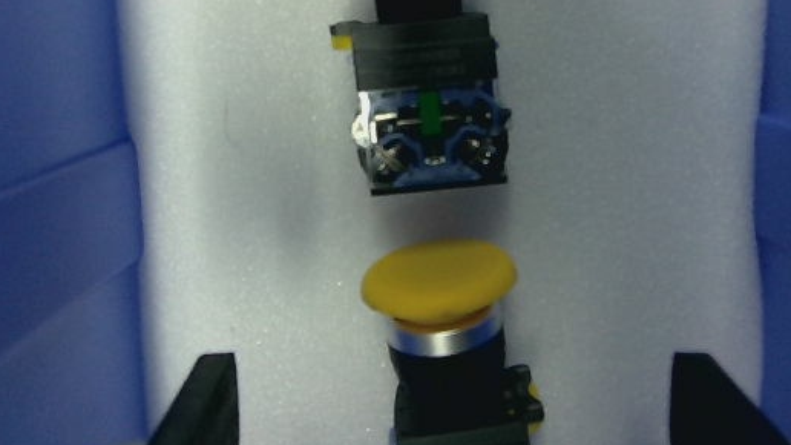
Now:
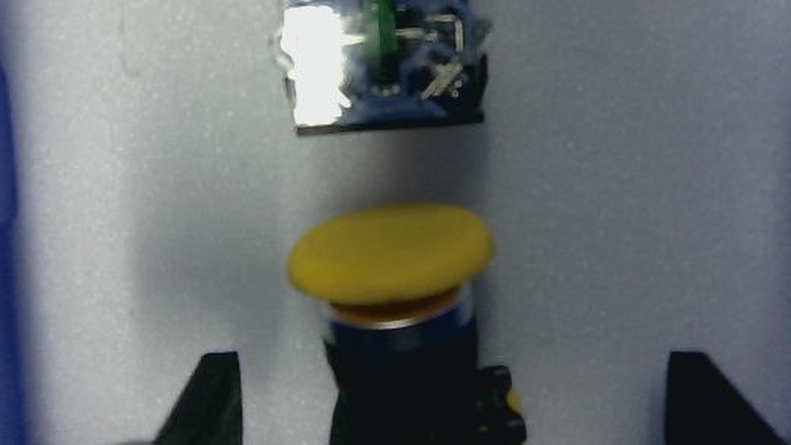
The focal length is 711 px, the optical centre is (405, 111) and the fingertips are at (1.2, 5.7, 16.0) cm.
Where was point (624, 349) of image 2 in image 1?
[619, 349]
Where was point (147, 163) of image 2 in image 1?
[246, 212]
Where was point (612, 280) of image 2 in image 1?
[608, 295]
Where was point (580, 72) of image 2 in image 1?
[578, 135]
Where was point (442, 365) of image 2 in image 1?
[478, 364]
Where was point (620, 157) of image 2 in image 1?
[611, 199]
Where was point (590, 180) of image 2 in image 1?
[589, 218]
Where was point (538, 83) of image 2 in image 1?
[546, 144]
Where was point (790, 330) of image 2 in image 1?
[749, 332]
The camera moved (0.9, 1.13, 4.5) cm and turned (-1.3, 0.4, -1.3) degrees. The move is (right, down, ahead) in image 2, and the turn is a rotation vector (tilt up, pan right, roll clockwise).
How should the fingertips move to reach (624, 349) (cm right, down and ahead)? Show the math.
In image 1: (619, 349)
Lens distortion: small
Corrected for the turn = (619, 349) rotated by (1.3, -0.4, 1.3) degrees = (607, 335)
Parallax in x = 607 - 624 = -17 px
Pixels from centre = 607 - 405 = 202 px
Depth = (focal length · move right - pixels from centre · move ahead) / parallax = (711 · 0.9 - 202 · 4.5) / (-17) = (639.9 - 909) / (-17) = -269.1 / (-17) = 15.8 cm
Right of the camera = (x - centre x) · depth / focal length = (624 - 405) · 15.8 / 711 = 4.9 cm
Down from the camera = (y - centre y) · depth / focal length = (349 - 111) · 15.8 / 711 = 5.3 cm
Offset = (right, down, depth) - fingertips = (4.9, 5.3, 15.8) - (1.2, 5.7, 16.0) = (3.7, -0.4, -0.2) cm
Between the fingers? maybe
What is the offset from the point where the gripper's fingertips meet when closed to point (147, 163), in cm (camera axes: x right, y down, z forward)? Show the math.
In image 1: (246, 212)
Lens distortion: small
Corrected for the turn = (246, 212) rotated by (1.3, -0.4, 1.3) degrees = (239, 192)
Parallax in x = 239 - 147 = 92 px
Pixels from centre = 239 - 405 = -166 px
Depth = (focal length · move right - pixels from centre · move ahead) / parallax = (711 · 0.9 - (-166) · 4.5) / 92 = (639.9 - (-747)) / 92 = 1386.9 / 92 = 15.1 cm
Right of the camera = (x - centre x) · depth / focal length = (147 - 405) · 15.1 / 711 = -5.5 cm
Down from the camera = (y - centre y) · depth / focal length = (163 - 111) · 15.1 / 711 = 1.1 cm
Offset = (right, down, depth) - fingertips = (-5.5, 1.1, 15.1) - (1.2, 5.7, 16.0) = (-6.7, -4.6, -0.9) cm
Between the fingers? no
